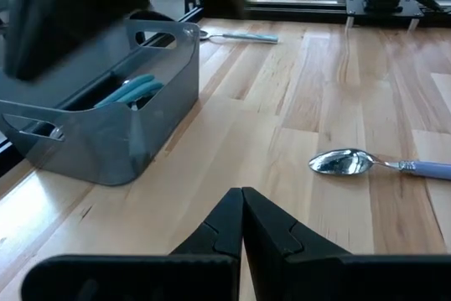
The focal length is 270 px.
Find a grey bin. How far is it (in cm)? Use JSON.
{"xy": [102, 152], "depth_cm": 20.6}
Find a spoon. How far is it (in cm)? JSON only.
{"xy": [344, 162], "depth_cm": 23.5}
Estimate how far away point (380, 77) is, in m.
0.360
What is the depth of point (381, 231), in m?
0.189
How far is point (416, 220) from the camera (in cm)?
19.3
